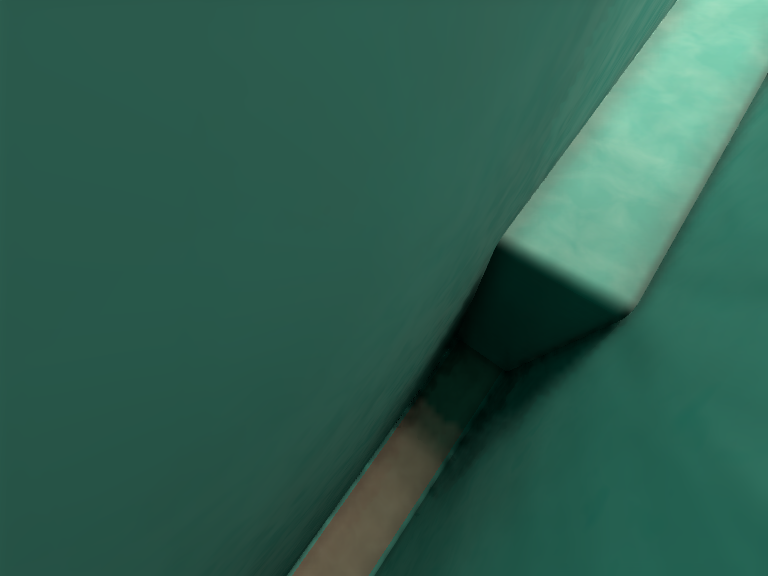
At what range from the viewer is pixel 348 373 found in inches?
6.31

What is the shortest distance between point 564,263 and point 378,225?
334 mm

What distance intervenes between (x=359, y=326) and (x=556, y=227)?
0.338 meters

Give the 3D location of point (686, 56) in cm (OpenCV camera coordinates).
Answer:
(45.2, -34.6, 44.4)

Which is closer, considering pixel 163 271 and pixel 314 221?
pixel 163 271

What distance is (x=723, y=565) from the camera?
0.111 m

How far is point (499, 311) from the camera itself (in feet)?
1.726

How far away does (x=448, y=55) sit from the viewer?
0.073 meters

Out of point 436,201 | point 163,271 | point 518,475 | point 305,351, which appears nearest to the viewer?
point 163,271

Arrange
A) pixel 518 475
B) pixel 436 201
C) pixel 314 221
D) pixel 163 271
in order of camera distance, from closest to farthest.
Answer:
pixel 163 271 → pixel 314 221 → pixel 436 201 → pixel 518 475

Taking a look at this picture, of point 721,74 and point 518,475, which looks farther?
point 721,74

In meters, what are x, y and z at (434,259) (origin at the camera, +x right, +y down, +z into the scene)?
(0.029, -0.016, 0.171)

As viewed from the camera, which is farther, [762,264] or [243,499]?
[762,264]

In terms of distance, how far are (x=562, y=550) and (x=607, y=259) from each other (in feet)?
0.956

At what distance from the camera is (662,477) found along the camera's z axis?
0.158 meters

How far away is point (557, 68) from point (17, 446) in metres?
0.228

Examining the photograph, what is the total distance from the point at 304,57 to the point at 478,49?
62mm

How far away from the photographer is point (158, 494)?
0.079 m

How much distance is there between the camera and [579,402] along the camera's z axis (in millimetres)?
302

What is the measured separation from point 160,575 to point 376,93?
0.568 feet

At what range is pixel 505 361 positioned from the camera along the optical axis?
73.7cm

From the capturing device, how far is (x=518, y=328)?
53.1 cm

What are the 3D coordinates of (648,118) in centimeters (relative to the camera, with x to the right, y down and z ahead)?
(36.5, -23.4, 41.1)
